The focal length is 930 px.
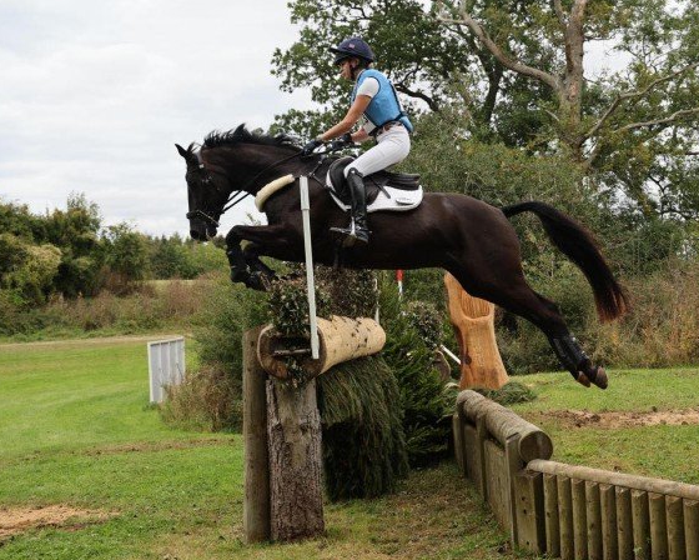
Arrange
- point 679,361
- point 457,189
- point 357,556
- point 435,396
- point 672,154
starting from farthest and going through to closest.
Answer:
point 672,154 → point 457,189 → point 679,361 → point 435,396 → point 357,556

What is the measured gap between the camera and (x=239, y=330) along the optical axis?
48.9 ft

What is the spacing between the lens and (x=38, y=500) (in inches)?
351

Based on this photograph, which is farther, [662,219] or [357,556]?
[662,219]

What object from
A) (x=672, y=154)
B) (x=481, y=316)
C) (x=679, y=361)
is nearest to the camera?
(x=481, y=316)

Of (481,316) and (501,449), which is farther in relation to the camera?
(481,316)

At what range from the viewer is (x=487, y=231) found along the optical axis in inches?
246

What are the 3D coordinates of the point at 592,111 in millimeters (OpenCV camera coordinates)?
(7438, -5144, 28484)

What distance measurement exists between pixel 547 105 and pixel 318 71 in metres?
7.28

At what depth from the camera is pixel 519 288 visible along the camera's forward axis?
6254 millimetres

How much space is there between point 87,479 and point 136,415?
20.9ft

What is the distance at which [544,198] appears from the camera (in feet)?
67.6

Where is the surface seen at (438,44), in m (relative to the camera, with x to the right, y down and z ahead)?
(2.86, -7.54, 29.78)

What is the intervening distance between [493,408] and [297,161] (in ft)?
7.52

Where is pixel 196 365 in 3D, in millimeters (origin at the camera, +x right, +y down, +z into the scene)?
(-3220, 1801, 19578)

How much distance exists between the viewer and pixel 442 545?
604cm

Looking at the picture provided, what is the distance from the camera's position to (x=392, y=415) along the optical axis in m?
7.95

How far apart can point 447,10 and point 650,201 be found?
27.4ft

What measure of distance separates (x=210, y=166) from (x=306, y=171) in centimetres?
73

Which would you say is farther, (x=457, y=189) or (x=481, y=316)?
(x=457, y=189)

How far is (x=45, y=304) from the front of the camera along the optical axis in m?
37.0

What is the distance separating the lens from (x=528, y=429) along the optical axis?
5.56 metres

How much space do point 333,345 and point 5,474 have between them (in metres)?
5.51
